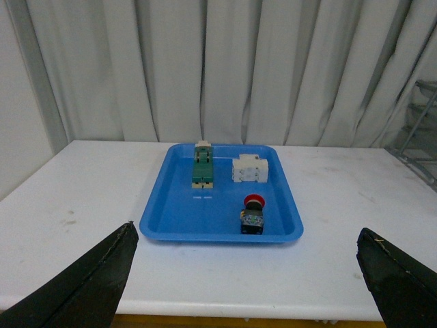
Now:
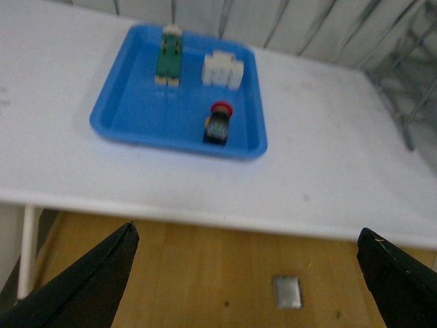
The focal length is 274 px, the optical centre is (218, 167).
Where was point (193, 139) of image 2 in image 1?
[232, 231]
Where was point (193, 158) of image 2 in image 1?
[234, 249]
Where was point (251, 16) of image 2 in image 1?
[267, 122]
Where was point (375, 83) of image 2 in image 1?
[398, 156]
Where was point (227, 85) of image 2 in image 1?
[255, 181]
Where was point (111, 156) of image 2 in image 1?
[159, 257]
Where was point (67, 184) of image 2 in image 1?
hidden
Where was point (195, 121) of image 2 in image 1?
[231, 216]
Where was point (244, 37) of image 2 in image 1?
[264, 139]
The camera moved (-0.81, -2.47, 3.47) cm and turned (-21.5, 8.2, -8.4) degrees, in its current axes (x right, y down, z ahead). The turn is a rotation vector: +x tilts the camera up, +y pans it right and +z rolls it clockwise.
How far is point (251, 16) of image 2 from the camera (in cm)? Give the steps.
Same point in image 1: (267, 122)
Lens distortion: small
Corrected for the turn = (267, 122) rotated by (21.5, -8.2, 8.4) degrees = (246, 12)
Disparity in x = 246 - 251 = -5 px, too small to triangulate
Depth by eye: about 59.6 cm
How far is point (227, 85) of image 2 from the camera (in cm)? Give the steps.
Same point in image 1: (255, 181)
Lens distortion: small
Corrected for the turn = (255, 181) rotated by (21.5, -8.2, 8.4) degrees = (221, 78)
Disparity in y = 78 - 85 = -7 px, too small to triangulate
Depth by eye: about 54.2 cm
